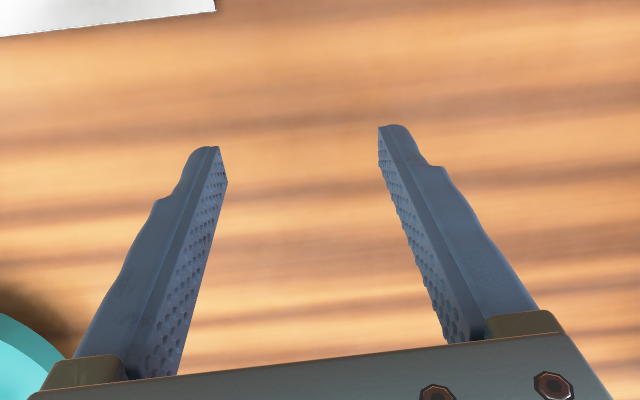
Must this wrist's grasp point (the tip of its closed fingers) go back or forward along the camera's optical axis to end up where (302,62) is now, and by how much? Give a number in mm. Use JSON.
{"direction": "forward", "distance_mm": 26}

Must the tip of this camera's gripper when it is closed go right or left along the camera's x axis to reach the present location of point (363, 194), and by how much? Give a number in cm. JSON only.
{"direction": "right", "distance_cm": 3.1}

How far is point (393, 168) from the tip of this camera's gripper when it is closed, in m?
0.044

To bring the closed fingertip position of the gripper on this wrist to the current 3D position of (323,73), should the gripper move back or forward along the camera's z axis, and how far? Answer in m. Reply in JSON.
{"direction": "forward", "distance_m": 0.029}

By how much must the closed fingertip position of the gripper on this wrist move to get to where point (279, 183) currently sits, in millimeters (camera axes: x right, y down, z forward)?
(-14, 9, 59)

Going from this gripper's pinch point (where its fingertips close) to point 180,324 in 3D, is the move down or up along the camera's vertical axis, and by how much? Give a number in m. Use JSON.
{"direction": "down", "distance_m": 0.047}

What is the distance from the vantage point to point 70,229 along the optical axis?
23.4 centimetres

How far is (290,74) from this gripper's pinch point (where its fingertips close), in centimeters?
5.0

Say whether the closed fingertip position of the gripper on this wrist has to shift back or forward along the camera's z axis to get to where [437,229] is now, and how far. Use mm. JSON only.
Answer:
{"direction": "back", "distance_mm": 64}

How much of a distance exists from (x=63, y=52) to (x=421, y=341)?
272mm

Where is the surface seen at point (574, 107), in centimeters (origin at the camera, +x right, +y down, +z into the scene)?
(12.8, -4.6, 21.2)

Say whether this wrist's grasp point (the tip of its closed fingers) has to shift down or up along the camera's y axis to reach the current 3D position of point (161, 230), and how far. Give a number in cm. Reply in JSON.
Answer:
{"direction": "down", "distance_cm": 2.6}

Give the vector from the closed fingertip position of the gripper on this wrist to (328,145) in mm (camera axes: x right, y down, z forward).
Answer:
(12, -10, 49)

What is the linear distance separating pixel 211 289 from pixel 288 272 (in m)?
0.049

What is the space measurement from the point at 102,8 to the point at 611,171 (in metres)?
0.265

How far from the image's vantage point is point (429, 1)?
183 millimetres

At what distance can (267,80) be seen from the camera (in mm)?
197

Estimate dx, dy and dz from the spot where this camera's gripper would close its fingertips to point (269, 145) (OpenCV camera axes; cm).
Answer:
(-1.8, -1.0, 4.7)

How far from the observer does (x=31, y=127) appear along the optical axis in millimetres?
202

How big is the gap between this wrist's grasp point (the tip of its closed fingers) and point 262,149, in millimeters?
53
